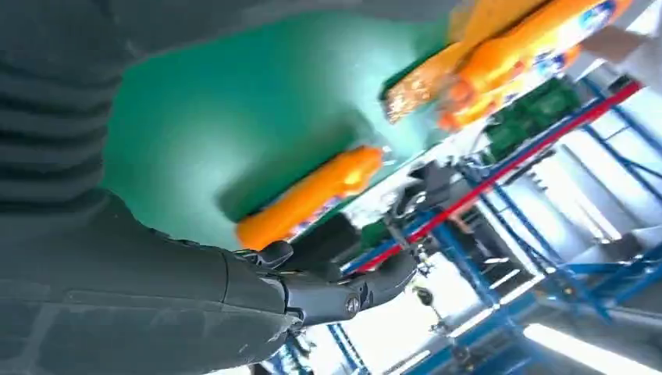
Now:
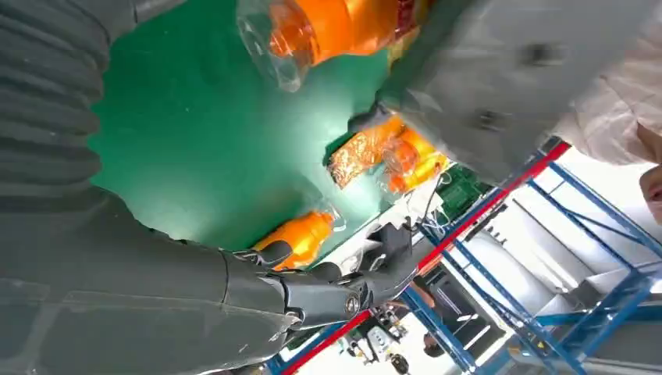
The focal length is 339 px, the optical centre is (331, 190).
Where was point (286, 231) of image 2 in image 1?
[337, 163]
